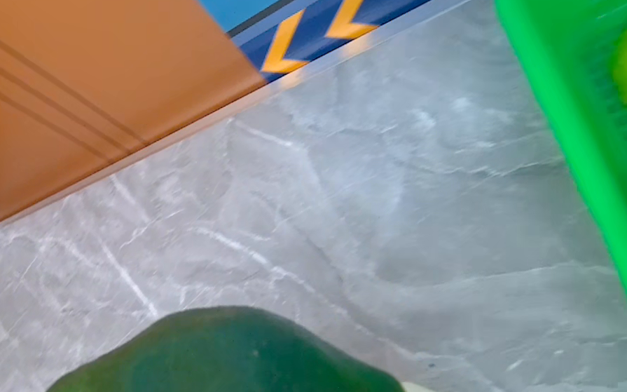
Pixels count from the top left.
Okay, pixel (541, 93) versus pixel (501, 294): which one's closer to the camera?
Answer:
pixel (541, 93)
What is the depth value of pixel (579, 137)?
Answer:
327 millimetres
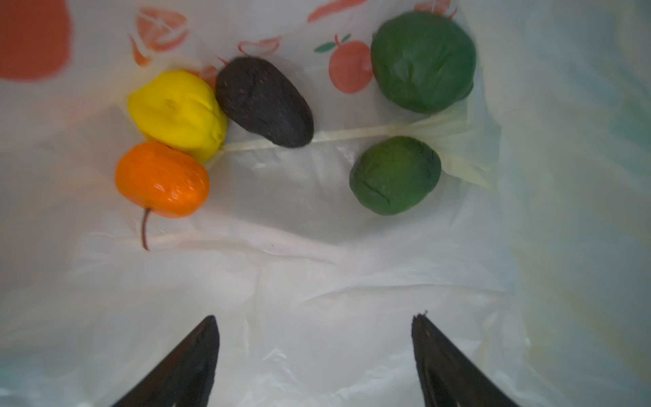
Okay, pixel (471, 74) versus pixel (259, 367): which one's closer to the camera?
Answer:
pixel (471, 74)
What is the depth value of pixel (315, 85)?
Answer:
224 millimetres
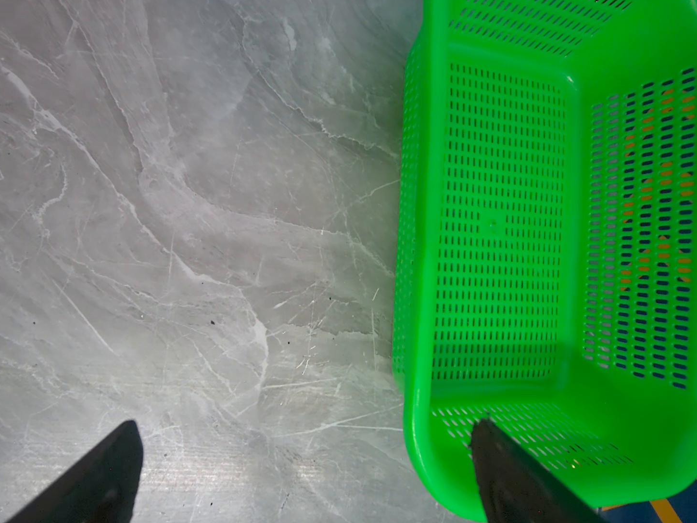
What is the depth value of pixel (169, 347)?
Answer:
236 millimetres
